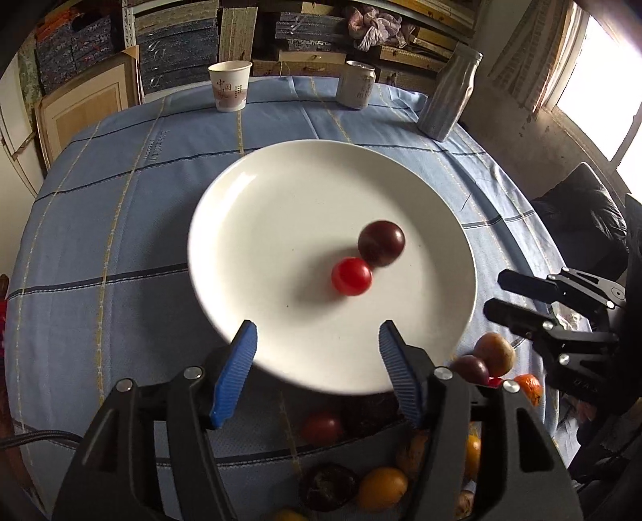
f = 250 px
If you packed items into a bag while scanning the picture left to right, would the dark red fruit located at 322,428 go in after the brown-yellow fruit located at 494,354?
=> No.
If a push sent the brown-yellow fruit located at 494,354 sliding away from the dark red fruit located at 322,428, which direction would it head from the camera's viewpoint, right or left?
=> Right.
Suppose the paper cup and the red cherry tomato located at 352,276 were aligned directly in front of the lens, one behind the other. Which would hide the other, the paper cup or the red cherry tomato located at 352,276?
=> The red cherry tomato.
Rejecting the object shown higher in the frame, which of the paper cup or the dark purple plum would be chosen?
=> The dark purple plum.
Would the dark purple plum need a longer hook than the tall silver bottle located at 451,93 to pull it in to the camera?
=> No.
